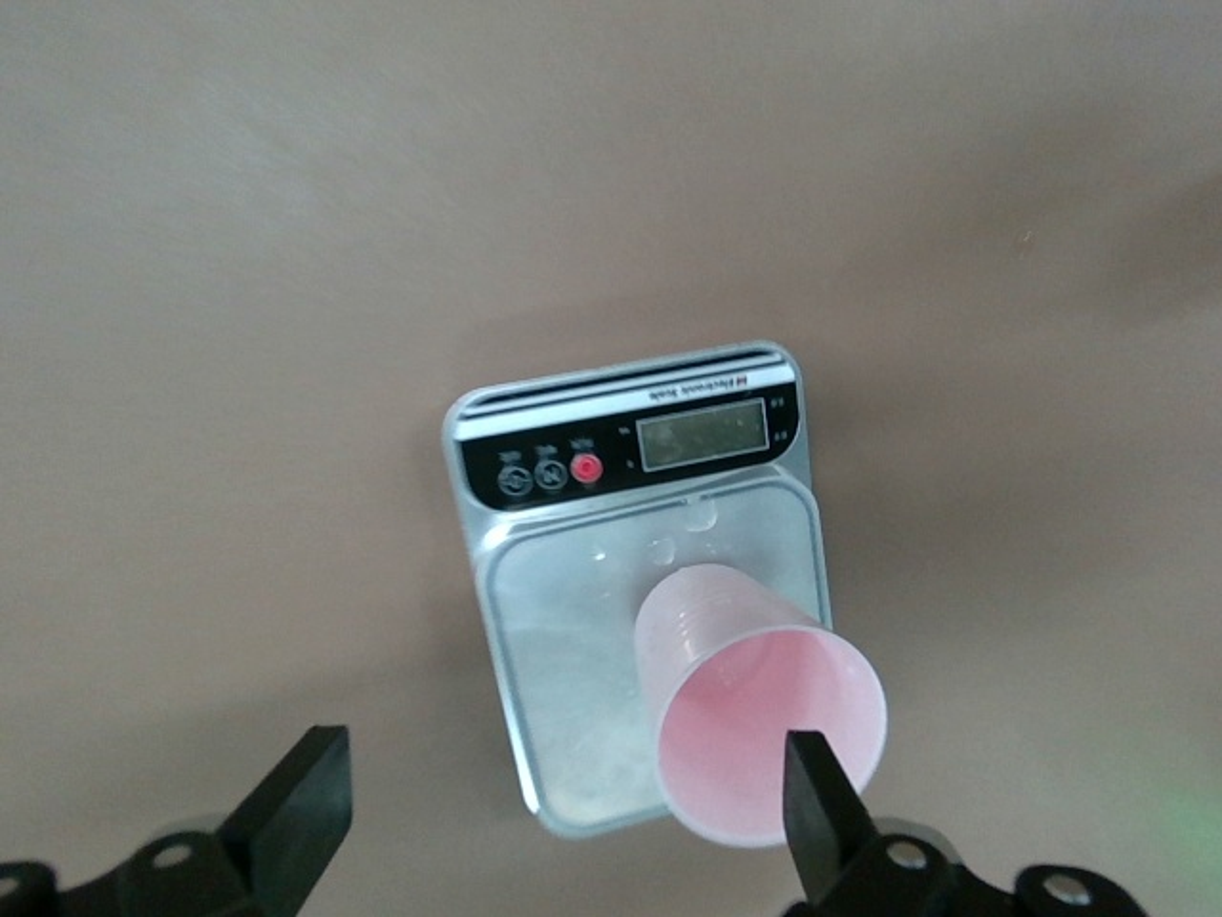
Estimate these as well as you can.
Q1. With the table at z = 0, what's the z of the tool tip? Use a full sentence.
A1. To bring its tips level with the table, the hand must descend 169 mm.

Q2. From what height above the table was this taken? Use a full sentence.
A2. The camera is 313 mm above the table.

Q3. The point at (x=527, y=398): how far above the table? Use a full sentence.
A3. The point at (x=527, y=398) is 17 mm above the table.

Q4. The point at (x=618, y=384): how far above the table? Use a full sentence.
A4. Measured up from the table, the point at (x=618, y=384) is at 16 mm.

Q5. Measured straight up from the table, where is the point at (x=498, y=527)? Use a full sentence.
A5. Relative to the table, the height of the point at (x=498, y=527) is 19 mm.

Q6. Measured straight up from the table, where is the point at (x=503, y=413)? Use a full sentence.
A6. Measured up from the table, the point at (x=503, y=413) is at 18 mm.

